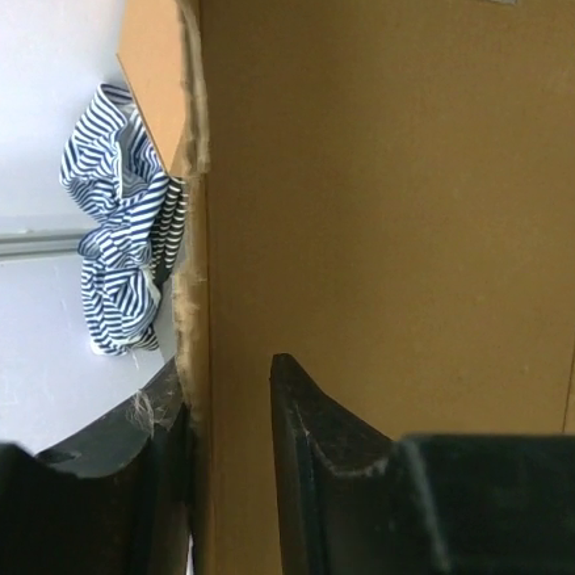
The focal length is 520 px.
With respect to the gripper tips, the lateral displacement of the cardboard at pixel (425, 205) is 7.2 cm to the right.
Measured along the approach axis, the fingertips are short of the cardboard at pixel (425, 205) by 6.6 cm.
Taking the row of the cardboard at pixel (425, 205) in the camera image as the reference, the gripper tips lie below it.
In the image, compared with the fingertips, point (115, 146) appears higher.
